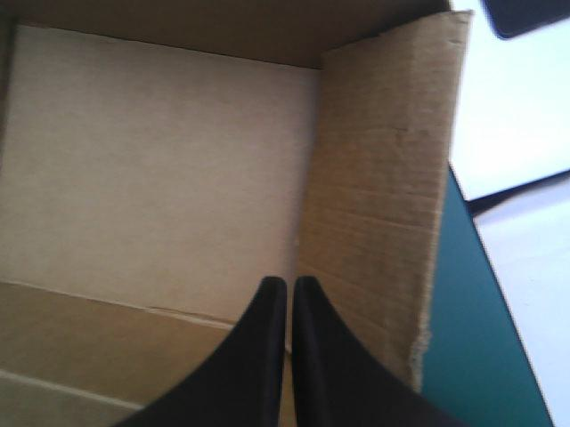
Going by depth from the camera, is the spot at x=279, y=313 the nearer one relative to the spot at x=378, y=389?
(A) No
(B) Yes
A

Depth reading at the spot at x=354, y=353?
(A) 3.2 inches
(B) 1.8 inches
A

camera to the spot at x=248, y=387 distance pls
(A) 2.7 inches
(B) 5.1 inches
A

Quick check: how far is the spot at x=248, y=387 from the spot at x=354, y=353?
0.9 inches

